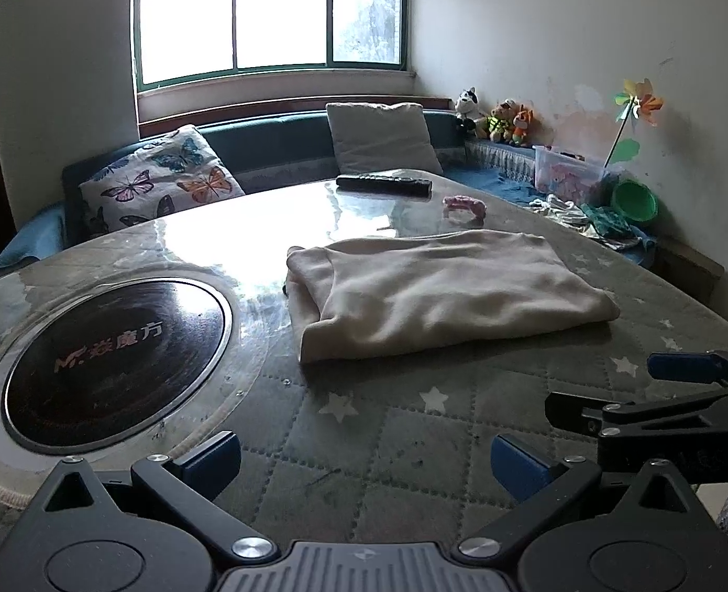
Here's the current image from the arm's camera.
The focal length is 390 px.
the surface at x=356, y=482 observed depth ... 18.9 cm.
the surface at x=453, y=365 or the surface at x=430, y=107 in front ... The surface at x=453, y=365.
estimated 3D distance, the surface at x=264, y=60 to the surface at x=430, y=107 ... 126.6 cm.
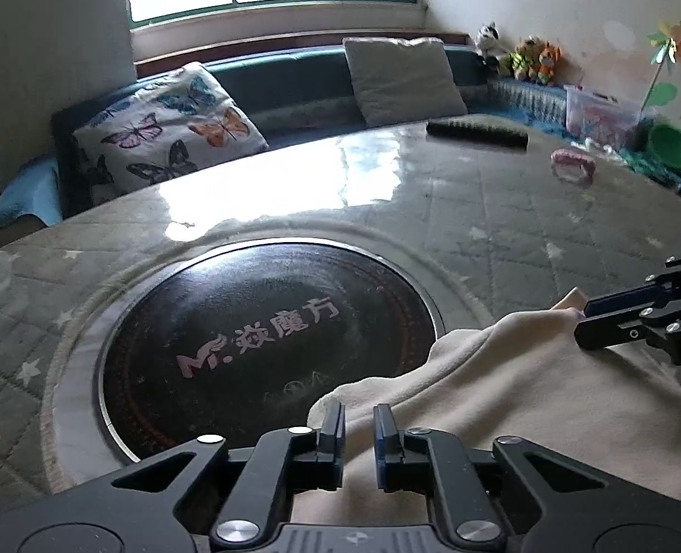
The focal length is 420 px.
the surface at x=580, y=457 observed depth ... 15.3 cm.
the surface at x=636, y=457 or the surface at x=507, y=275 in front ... The surface at x=636, y=457.
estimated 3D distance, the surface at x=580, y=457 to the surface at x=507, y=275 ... 17.4 cm.
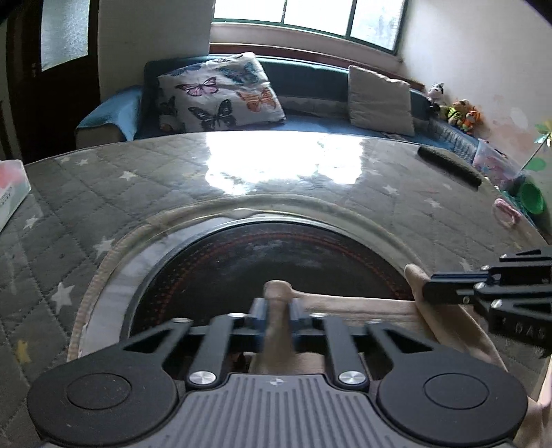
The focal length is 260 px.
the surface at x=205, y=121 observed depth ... 113.1 cm.
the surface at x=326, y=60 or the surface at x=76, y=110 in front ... The surface at x=76, y=110.
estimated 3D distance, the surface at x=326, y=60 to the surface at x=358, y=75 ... 53.1 cm.
